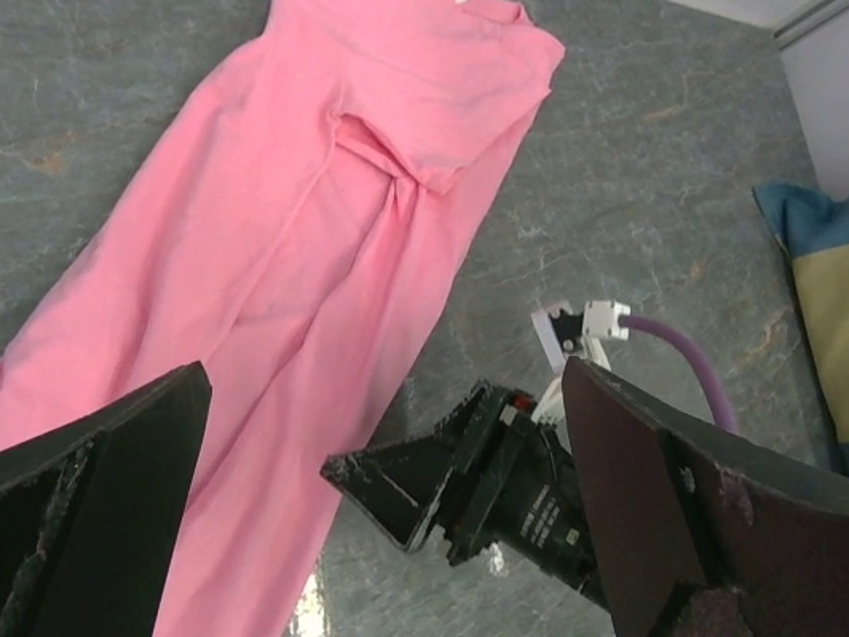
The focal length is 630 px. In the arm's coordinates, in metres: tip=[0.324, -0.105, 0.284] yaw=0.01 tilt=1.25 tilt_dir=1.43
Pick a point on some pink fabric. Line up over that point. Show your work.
Pink fabric: at (283, 243)
Where the gripper would land: (204, 460)
Gap right in the image ≈ 0.039 m
Gap up in the image ≈ 0.150 m
Image right, in the arm's axes = (cos(yaw), sin(yaw)) = (cos(0.01), sin(0.01)) = (1.000, 0.010)
Image up, in the arm's axes = (-sin(yaw), cos(yaw)) = (-0.010, 1.000)
Move = gap right × image right + gap up × image up = 0.039 × (1.000, 0.010) + 0.150 × (-0.010, 1.000) = (0.037, 0.150) m
Goal = tip + move = (0.324, -0.105) + (0.037, 0.150) = (0.361, 0.045) m
Distance to move = √(0.037² + 0.150²) = 0.154 m
Lined up to begin with (within 0.02 m)? 0.154 ≥ 0.02, so no
